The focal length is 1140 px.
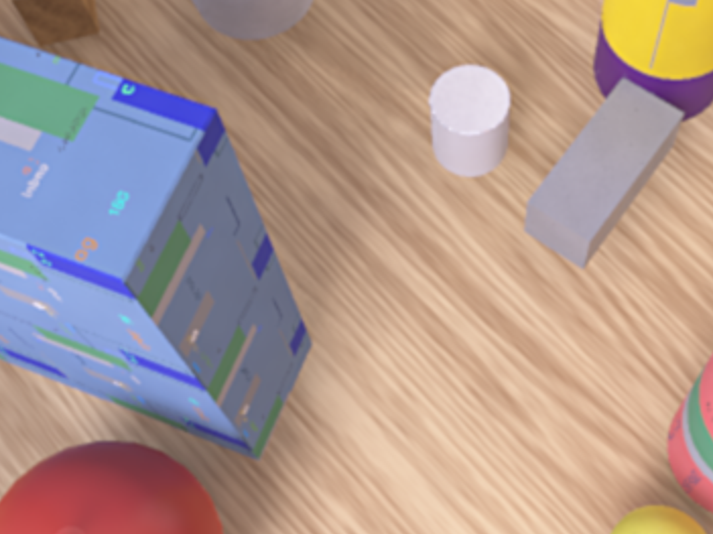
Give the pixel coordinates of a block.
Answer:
(602, 173)

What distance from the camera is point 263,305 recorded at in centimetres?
39.6

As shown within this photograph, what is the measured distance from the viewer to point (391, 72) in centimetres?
52.7

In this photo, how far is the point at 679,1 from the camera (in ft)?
1.369

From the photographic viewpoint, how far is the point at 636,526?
40.8cm

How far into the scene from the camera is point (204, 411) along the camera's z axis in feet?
1.335

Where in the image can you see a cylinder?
(470,120)
